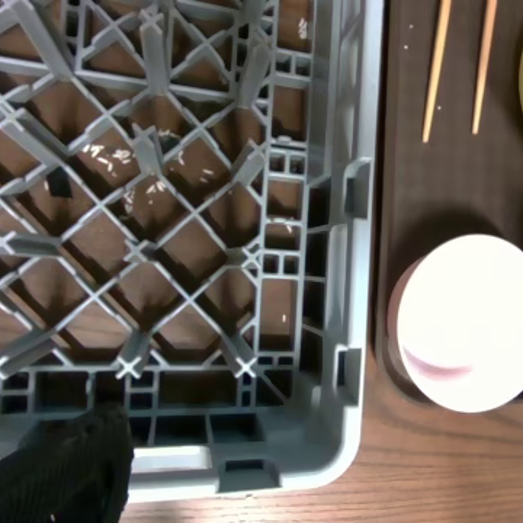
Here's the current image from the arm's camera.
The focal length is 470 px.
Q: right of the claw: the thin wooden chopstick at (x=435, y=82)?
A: Yes
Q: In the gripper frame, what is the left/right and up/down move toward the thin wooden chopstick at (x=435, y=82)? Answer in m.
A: right 0.08, up 0.04
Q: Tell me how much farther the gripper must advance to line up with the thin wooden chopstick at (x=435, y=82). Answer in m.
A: 0.31
